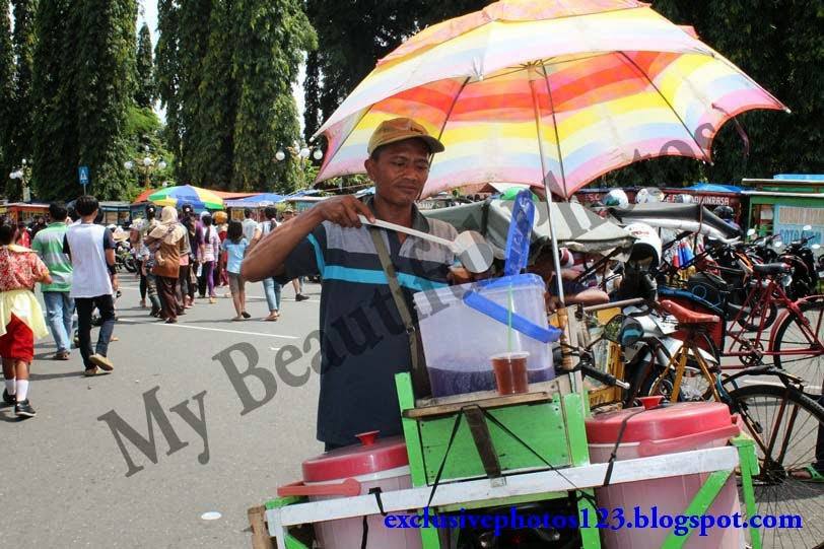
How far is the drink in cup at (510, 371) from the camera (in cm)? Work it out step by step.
Edges: (510, 352), (510, 394)
Real size ≈ 12.4 cm
Size in pixels = 394 - 352 = 42 px
Focal length ≈ 730 px
Depth = focal length * real size / size in pixels = 730 * 12.4 / 42 = 215.5 cm
